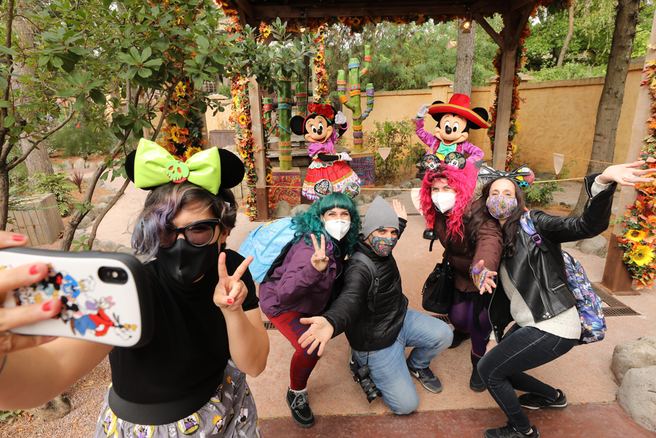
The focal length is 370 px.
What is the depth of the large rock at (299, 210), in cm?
660.5
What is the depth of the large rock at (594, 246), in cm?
504.7
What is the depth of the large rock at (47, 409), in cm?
237.7
